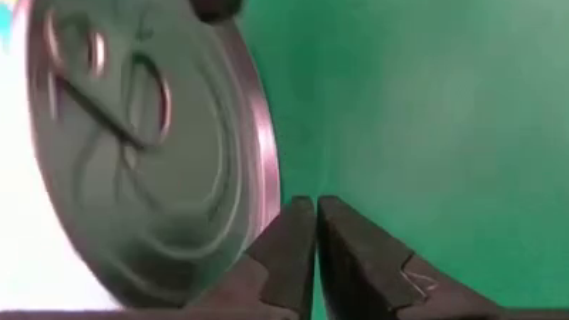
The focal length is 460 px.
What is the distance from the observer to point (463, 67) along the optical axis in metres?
0.122

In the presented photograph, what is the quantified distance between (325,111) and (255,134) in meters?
0.021

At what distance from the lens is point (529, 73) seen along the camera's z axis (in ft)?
0.381

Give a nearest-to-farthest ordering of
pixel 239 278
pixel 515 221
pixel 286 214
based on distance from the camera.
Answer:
pixel 239 278, pixel 286 214, pixel 515 221

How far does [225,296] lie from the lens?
0.203 feet

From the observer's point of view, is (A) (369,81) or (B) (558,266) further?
(A) (369,81)

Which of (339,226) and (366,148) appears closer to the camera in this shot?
(339,226)

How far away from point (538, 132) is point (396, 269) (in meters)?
0.068

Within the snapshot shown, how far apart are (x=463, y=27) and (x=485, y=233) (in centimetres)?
5.4

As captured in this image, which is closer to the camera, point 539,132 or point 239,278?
point 239,278

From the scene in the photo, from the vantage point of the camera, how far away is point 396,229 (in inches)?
4.83

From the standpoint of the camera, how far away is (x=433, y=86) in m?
0.124

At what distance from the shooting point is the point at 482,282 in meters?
0.114

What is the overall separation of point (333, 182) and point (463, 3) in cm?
6.0

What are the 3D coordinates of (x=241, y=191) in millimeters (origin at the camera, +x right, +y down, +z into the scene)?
(-12, 8, 125)

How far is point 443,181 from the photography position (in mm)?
120

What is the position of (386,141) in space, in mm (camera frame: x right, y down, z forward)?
(28, -5, 126)

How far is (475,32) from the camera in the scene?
0.399ft

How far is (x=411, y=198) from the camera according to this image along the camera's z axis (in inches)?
4.82

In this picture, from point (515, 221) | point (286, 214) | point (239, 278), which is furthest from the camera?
point (515, 221)

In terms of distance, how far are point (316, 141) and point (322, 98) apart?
13 mm

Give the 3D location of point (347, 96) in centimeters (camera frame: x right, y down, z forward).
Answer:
(1.8, -1.8, 13.1)
